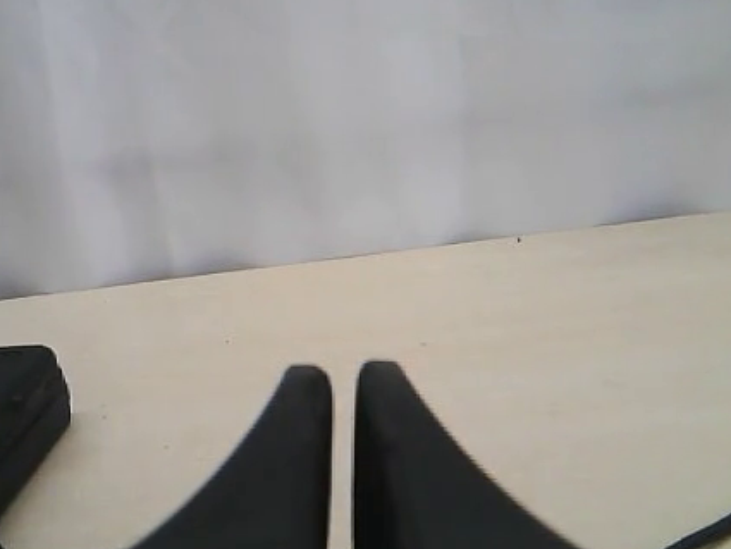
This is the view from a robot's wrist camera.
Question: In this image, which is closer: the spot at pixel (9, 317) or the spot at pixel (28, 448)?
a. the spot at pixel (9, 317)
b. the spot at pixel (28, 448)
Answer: b

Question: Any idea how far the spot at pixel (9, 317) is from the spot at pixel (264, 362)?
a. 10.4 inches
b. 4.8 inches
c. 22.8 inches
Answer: a

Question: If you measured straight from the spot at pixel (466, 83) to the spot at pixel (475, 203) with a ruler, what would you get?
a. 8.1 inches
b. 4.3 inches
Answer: b

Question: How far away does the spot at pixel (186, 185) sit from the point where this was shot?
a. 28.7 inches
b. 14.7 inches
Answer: a

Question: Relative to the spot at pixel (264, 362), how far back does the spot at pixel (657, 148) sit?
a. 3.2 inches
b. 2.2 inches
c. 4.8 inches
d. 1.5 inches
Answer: c

